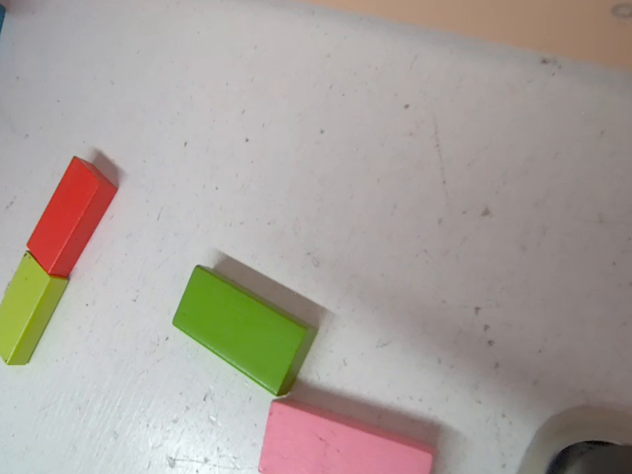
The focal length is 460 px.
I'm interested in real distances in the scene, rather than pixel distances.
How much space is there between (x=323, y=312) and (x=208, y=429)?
0.075 meters

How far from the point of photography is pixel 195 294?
7.98 inches

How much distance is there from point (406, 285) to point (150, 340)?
0.126 metres

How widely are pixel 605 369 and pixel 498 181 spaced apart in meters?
0.067

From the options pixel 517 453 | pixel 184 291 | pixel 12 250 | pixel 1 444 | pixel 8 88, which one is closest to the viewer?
pixel 517 453

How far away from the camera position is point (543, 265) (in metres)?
0.180

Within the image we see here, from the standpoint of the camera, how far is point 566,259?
179mm

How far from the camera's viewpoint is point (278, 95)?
226 mm

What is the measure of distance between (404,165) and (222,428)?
0.433 ft

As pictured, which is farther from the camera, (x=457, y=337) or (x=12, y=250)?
(x=12, y=250)

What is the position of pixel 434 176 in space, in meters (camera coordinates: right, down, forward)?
(0.043, -0.021, 0.197)

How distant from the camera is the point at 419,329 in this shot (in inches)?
7.35

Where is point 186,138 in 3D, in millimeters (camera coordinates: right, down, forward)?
(-69, -48, 238)

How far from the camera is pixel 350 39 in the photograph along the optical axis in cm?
22.0

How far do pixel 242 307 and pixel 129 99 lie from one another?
0.464 ft

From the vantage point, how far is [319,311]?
0.200 m

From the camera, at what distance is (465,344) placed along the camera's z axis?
181mm

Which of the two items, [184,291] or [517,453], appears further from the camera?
[184,291]

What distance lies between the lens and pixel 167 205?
0.767ft

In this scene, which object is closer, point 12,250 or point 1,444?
point 1,444

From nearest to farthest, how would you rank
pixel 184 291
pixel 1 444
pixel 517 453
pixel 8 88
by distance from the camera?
pixel 517 453, pixel 184 291, pixel 1 444, pixel 8 88

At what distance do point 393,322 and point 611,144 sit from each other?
3.44 inches

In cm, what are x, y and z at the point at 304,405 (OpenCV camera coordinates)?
(-0.6, 6.5, 18.6)
